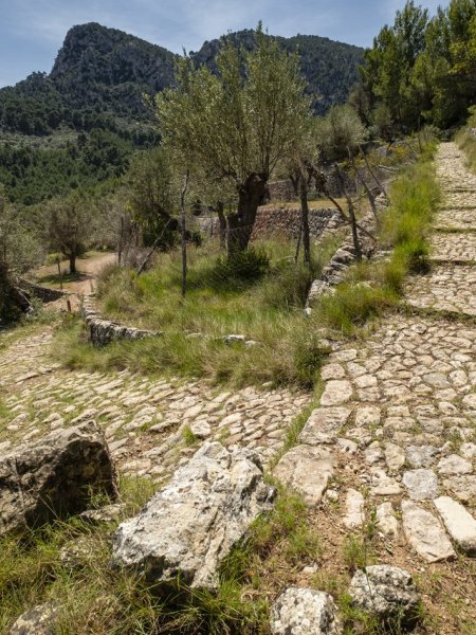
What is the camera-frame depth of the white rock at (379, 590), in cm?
196.6
